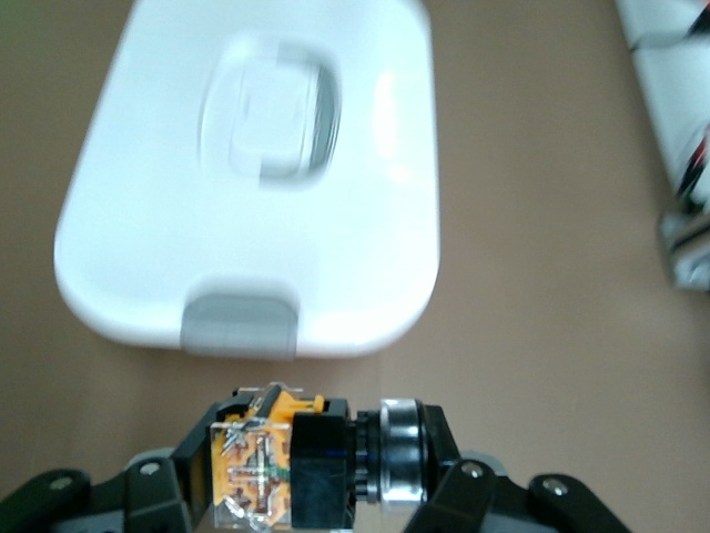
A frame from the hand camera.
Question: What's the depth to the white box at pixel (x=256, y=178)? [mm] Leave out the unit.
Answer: 283

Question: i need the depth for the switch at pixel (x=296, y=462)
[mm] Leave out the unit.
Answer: 117

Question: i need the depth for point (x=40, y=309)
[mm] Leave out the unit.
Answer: 384

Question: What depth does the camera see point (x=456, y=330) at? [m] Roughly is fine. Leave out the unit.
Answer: 0.42

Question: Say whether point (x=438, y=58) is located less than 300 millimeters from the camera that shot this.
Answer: no

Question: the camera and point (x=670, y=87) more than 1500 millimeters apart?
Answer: no

